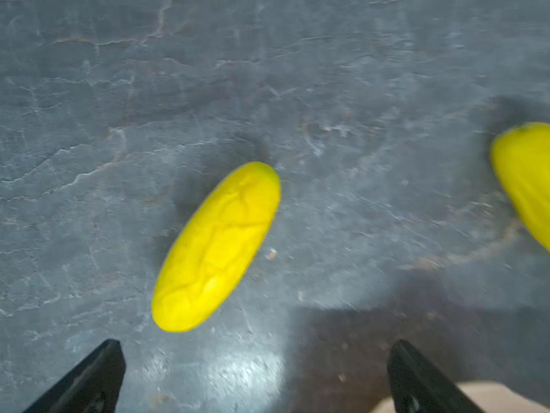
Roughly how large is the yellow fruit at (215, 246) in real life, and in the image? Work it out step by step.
True span ≈ 12.4 cm
Edges: (164, 330), (266, 165)
Apparent span = √((266 − 164)² + (330 − 165)²) = 194 px
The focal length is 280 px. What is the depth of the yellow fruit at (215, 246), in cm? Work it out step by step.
Depth = focal length × true span ÷ apparent span = 280 × 12.4 ÷ 194 = 17.9 cm
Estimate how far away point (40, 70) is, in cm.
21.5
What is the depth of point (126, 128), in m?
0.219
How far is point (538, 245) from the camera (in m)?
0.240
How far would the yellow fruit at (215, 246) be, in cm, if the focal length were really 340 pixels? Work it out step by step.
Depth = focal length × true span ÷ apparent span = 340 × 12.4 ÷ 194 = 21.7 cm
